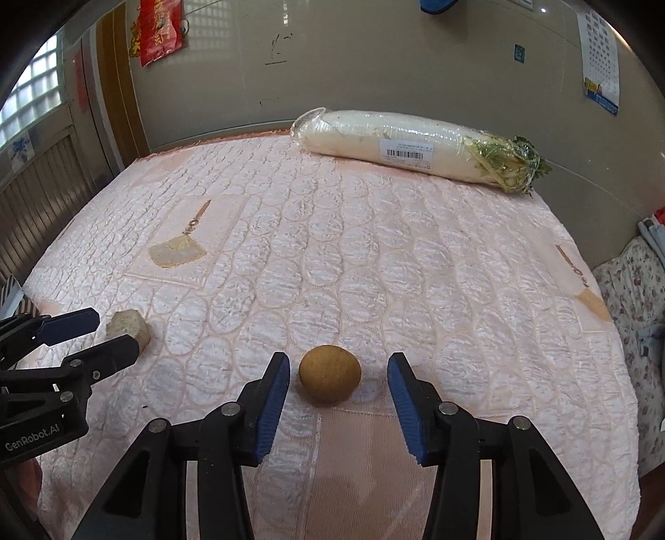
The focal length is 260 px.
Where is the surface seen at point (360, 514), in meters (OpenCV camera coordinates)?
(0.012, 0.098, 0.083)

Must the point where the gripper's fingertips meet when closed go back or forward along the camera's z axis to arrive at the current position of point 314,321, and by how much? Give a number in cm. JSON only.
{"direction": "forward", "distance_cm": 2.2}

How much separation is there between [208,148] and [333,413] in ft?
1.632

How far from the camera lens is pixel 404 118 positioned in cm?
23.9

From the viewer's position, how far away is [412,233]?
202 millimetres

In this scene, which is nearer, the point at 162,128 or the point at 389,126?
the point at 389,126

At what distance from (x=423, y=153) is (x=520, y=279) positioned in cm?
17.2

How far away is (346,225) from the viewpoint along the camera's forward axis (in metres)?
0.210

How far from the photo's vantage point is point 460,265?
176 mm

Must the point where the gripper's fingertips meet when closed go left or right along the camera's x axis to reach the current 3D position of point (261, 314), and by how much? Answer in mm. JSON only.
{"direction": "left", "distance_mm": 47}

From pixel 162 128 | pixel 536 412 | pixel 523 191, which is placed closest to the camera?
pixel 536 412

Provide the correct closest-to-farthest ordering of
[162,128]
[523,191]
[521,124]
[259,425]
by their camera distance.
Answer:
[259,425], [523,191], [521,124], [162,128]

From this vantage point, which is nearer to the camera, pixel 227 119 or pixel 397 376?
pixel 397 376

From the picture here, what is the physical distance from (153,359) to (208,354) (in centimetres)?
4.3

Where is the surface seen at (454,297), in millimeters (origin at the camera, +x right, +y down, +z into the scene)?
(81, 2, 158)

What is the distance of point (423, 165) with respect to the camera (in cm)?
25.5

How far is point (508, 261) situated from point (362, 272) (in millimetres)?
128

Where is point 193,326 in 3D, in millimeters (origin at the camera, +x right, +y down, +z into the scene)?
(-93, 20, 149)

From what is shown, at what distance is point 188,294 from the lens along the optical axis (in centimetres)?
16.7

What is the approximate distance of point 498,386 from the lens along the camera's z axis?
0.116m

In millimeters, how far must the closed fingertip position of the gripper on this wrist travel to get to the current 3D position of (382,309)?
48

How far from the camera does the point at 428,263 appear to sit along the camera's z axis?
0.584ft

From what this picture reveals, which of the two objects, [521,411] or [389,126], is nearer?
[521,411]

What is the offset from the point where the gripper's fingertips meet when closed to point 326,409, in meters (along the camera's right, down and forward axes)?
(-0.005, 0.020, -0.012)

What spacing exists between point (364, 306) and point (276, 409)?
3.38 inches

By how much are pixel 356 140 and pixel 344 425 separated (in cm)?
28.5

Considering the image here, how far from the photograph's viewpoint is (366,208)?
0.737ft
